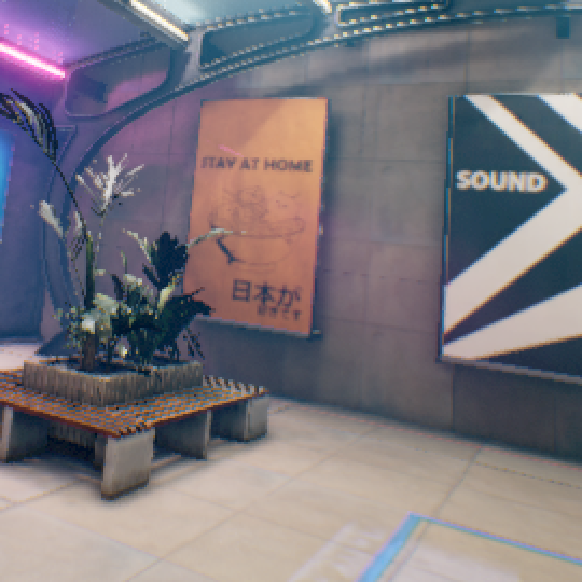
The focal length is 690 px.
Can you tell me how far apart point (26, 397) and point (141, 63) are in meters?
9.97

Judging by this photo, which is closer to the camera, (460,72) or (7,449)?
(7,449)

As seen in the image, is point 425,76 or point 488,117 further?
point 425,76

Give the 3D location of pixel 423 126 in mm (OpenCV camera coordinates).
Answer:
(2386, -3116, 13116)

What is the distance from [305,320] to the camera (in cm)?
1299

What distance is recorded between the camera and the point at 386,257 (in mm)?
13376

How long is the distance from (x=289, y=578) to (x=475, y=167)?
7.95 m

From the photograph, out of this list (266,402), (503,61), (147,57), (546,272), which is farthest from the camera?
(147,57)

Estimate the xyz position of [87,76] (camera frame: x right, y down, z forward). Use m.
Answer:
(-4.59, -4.86, 14.63)

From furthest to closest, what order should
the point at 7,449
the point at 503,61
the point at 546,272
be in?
the point at 503,61 → the point at 546,272 → the point at 7,449

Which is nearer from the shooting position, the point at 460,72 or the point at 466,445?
the point at 466,445

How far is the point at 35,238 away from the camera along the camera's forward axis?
1535 cm

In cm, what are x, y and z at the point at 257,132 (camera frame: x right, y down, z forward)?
(-64, -311, 1327)

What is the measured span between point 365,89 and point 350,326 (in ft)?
14.8

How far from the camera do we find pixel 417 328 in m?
13.2

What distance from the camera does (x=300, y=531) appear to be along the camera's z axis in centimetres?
706

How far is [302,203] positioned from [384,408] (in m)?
3.81

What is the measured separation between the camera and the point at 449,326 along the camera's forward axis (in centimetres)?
1220

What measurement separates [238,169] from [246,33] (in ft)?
10.7

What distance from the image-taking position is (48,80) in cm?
1365

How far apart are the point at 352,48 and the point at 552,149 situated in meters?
4.18

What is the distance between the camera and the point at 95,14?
15611 mm

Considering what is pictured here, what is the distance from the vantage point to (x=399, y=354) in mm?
13340
